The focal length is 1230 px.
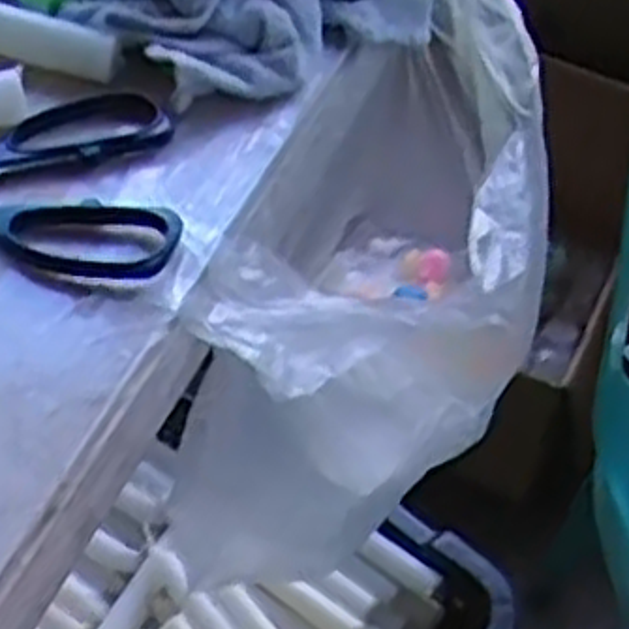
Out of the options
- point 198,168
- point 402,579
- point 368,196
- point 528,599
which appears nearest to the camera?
point 198,168

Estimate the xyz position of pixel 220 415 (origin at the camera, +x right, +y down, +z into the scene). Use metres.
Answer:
(-0.045, 0.049, 0.598)

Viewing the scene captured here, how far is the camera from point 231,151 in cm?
53.4

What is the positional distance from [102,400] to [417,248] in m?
0.37

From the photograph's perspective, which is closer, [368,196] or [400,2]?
[400,2]

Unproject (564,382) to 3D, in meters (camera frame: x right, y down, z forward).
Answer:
(0.241, 0.065, 1.178)

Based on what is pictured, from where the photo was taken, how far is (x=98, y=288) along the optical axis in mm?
484

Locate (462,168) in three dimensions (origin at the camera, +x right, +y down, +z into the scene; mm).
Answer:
(90, -89, 741)

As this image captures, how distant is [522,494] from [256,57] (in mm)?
738

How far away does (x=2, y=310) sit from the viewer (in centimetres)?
47.9

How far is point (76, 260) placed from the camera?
1.596ft

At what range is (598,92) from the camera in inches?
47.75

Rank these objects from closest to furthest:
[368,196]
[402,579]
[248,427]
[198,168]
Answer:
1. [198,168]
2. [248,427]
3. [368,196]
4. [402,579]

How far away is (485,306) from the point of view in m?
0.56

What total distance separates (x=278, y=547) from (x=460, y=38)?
11.42 inches

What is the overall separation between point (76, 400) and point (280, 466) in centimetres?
16.9

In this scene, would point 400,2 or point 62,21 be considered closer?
point 62,21

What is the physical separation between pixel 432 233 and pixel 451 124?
3.45 inches

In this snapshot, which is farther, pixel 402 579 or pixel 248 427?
pixel 402 579

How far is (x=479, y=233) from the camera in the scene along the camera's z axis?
0.59m

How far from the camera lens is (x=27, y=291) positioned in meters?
0.49

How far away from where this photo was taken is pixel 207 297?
50.4cm
